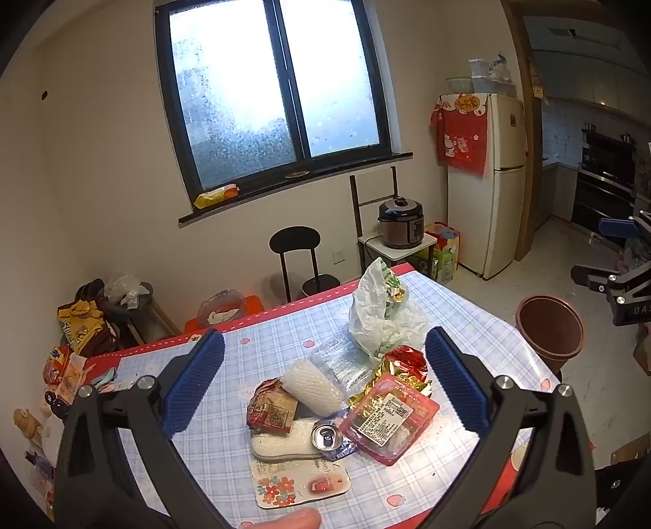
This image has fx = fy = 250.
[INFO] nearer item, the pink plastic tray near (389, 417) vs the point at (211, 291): The pink plastic tray near (389, 417)
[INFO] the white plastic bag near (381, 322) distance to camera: 46.9 centimetres
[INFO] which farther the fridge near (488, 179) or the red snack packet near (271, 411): The fridge
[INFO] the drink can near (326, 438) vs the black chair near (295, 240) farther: The black chair
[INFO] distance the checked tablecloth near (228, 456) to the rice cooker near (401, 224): 133.9 centimetres
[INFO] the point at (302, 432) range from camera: 37.8 centimetres
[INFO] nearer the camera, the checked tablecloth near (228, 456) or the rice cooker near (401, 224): The checked tablecloth
